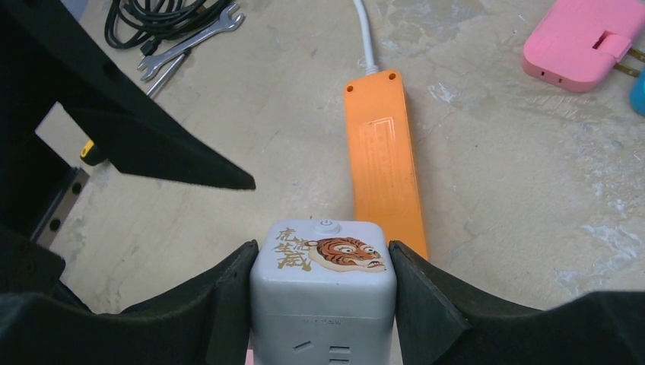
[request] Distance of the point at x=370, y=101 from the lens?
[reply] Approximately 0.268 m
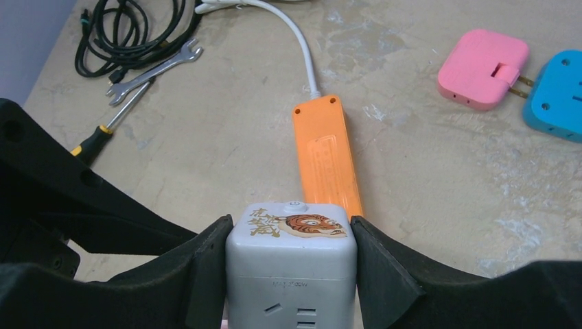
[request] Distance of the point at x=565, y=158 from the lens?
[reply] Approximately 0.233 m
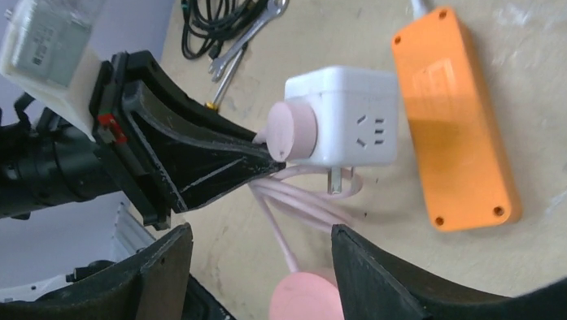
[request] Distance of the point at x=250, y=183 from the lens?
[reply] Approximately 0.261 m
